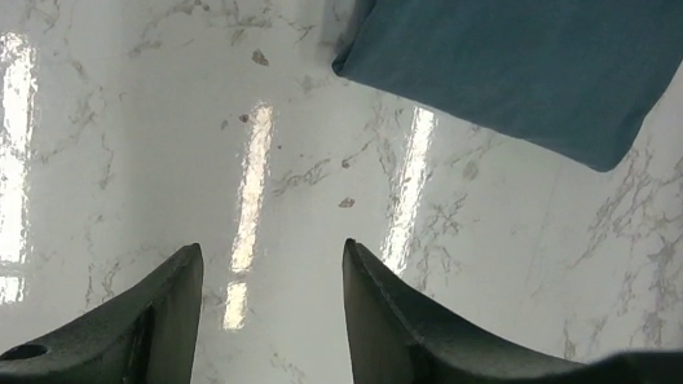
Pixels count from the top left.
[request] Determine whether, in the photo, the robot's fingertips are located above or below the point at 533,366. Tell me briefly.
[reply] In the photo, the robot's fingertips are above the point at 533,366.
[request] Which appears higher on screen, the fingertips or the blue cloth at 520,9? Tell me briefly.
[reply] The blue cloth at 520,9 is higher in the picture.
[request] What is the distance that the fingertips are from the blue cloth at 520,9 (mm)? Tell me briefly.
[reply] The gap is 242 millimetres.
